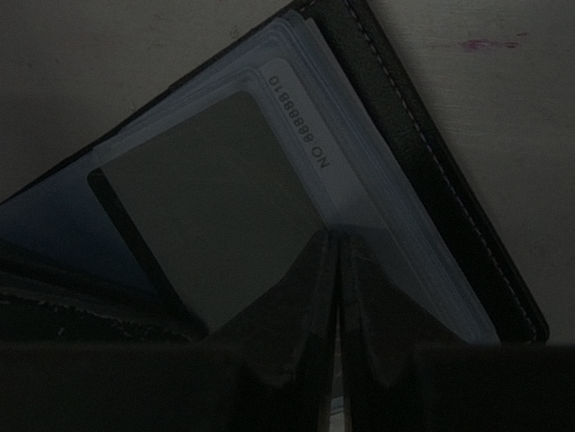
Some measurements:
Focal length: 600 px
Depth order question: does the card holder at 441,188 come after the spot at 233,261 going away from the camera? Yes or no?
No
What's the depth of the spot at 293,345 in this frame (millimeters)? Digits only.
80
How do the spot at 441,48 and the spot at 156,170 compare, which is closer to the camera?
spot at 441,48
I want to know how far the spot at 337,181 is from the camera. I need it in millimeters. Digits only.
147
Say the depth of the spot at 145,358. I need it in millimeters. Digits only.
35
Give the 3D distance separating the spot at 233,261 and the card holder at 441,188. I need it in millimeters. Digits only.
60
